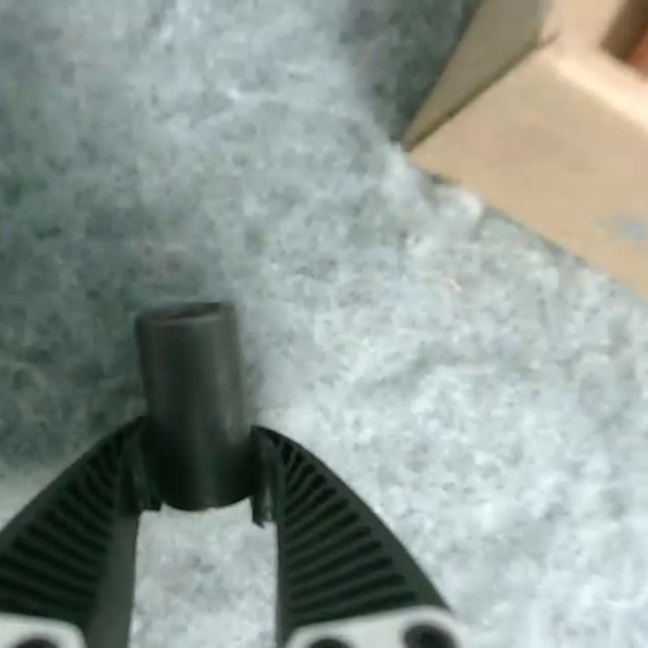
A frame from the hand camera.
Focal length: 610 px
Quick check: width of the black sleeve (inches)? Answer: 0.7 inches
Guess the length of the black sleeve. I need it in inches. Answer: 1.5 inches
